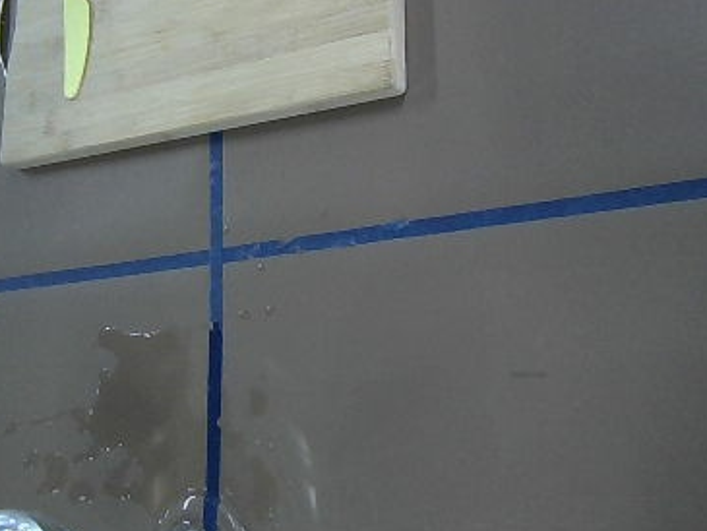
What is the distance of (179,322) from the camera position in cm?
59.0

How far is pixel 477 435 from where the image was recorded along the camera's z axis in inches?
18.86

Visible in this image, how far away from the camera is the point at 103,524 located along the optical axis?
0.60 meters

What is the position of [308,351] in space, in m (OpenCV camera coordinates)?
(-0.026, 0.051, 0.538)

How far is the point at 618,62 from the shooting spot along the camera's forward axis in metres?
0.46

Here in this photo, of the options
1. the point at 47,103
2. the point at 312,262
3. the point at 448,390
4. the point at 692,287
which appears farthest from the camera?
the point at 47,103

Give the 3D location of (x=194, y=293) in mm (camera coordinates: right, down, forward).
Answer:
(-102, 18, 587)

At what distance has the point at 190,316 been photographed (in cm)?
58.6

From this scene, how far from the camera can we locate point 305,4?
0.55 m

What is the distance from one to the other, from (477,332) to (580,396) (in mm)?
65

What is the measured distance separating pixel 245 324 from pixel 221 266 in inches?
1.66

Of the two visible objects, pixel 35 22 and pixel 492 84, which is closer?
pixel 492 84

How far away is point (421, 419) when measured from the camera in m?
0.50

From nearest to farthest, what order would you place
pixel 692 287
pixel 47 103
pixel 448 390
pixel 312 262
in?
pixel 692 287, pixel 448 390, pixel 312 262, pixel 47 103

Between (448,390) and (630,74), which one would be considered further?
(448,390)

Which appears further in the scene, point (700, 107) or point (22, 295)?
point (22, 295)

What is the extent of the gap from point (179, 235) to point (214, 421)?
12.4 centimetres

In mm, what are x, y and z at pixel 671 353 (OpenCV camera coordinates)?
(155, 43, 434)

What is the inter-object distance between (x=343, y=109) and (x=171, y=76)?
0.13 m

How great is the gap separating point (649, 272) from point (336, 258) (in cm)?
18.5

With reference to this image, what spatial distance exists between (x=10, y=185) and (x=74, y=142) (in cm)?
8.4

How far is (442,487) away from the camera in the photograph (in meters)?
0.48

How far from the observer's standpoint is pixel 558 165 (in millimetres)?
473
